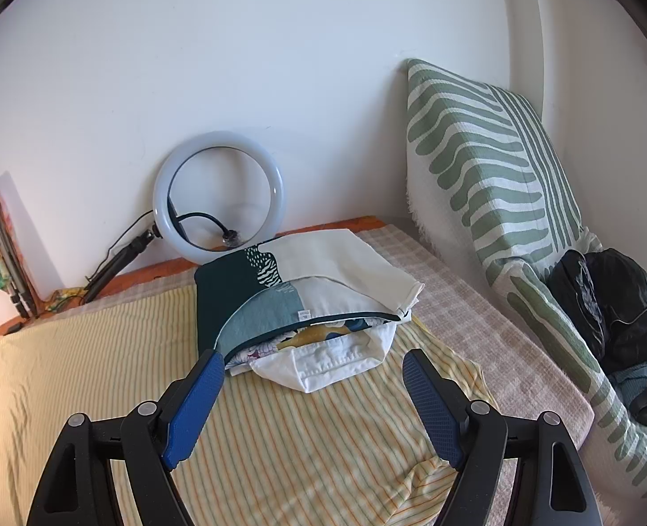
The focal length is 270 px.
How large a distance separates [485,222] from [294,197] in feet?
1.251

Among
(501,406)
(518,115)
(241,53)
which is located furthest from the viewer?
(518,115)

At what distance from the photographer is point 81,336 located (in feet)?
1.002

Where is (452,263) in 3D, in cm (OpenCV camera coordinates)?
(25.5, -0.2, 49.9)

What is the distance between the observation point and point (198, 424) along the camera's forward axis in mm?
72

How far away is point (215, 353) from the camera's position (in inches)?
3.99

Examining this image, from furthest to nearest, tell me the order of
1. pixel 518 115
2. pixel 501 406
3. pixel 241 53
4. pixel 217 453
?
1. pixel 518 115
2. pixel 241 53
3. pixel 501 406
4. pixel 217 453

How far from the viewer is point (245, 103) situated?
0.420 metres

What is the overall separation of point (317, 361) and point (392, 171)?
50.3cm

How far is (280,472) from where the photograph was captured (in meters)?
0.188

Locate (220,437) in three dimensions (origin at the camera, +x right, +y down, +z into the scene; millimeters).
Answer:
(-100, 170, 214)

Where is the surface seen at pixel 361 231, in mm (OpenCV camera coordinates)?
(79, -66, 567)

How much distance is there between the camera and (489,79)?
22.40 inches

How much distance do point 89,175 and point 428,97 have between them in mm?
684

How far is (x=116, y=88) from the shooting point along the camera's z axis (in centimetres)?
29.5

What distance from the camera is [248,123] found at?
44.4 cm

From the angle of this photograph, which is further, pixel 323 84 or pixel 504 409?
pixel 323 84

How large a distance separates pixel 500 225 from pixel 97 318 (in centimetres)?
72.0

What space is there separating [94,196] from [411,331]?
59.2cm

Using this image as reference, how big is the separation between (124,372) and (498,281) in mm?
594

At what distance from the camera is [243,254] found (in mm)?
386

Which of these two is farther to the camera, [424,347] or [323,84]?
[323,84]

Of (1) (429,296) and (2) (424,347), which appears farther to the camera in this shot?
(1) (429,296)
